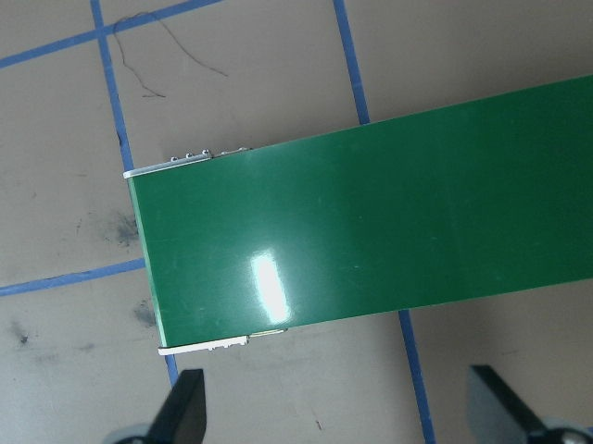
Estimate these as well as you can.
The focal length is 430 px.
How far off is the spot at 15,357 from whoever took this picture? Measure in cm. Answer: 46.7
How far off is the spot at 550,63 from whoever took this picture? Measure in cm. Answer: 38.4
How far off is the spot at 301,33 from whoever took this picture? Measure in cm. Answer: 41.3
